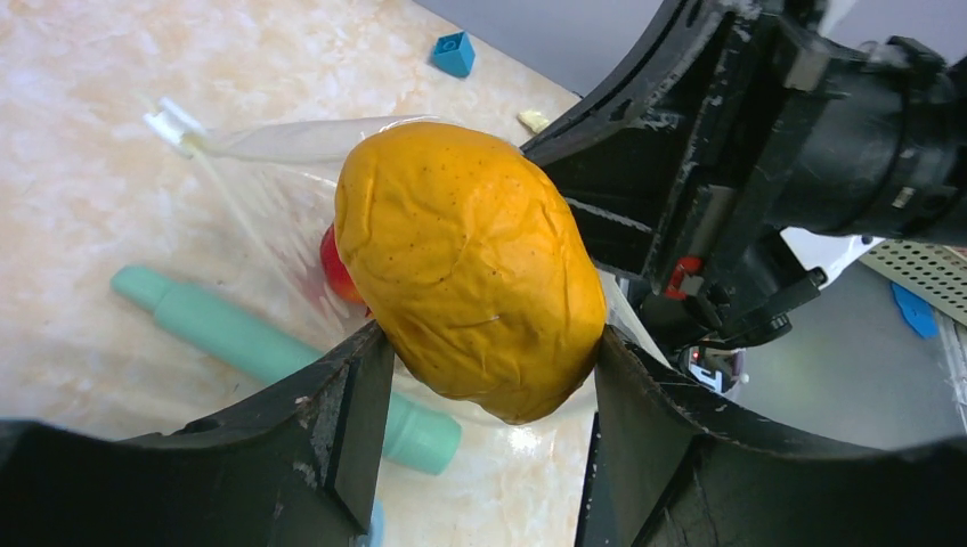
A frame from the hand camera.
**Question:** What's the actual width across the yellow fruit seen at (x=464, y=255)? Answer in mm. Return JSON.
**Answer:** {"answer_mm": 56}

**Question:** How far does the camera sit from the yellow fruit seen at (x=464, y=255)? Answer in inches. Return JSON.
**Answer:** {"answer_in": 4.5}

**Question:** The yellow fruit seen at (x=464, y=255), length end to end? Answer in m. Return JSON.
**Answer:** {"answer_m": 0.084}

